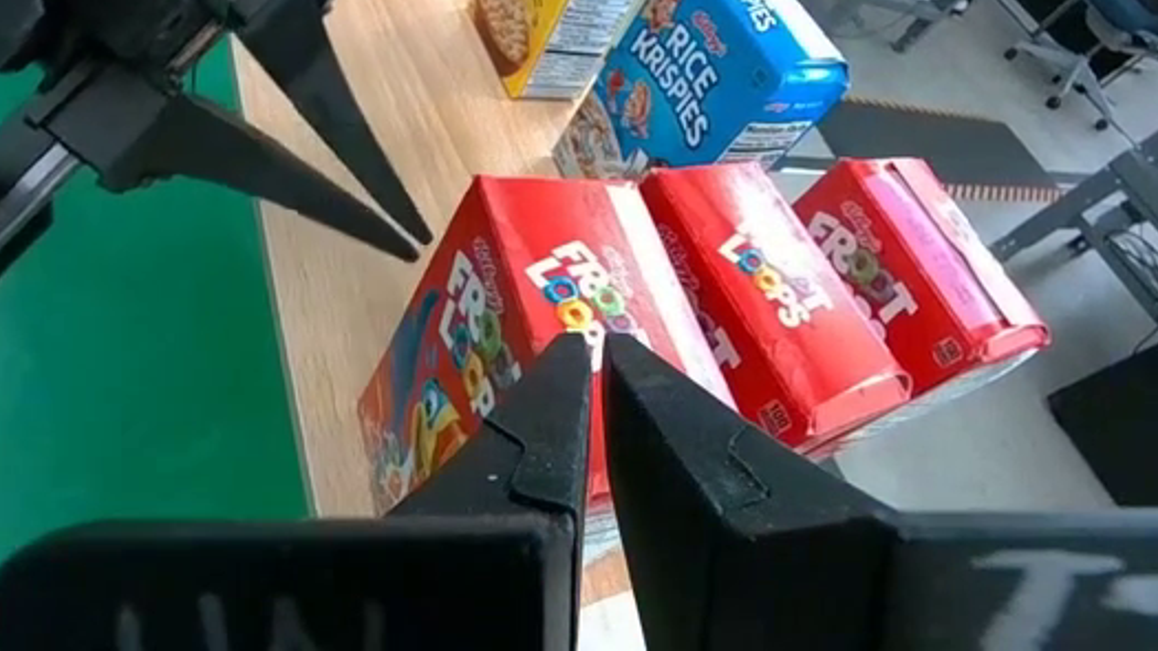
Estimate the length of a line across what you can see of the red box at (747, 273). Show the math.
Real size ≈ 7.1 cm
Opposite edges: (684, 171), (845, 430)
Apparent size = √((845 - 684)² + (430 - 171)²) = 305 px
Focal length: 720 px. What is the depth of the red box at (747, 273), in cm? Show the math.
Distance = focal length × real size / apparent size = 720 × 7.1 / 305 = 16.8 cm
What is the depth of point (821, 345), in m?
0.16
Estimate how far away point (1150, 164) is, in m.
2.23
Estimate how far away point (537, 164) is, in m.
0.35
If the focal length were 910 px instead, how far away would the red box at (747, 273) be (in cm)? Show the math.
Distance = focal length × real size / apparent size = 910 × 7.1 / 305 = 21.2 cm
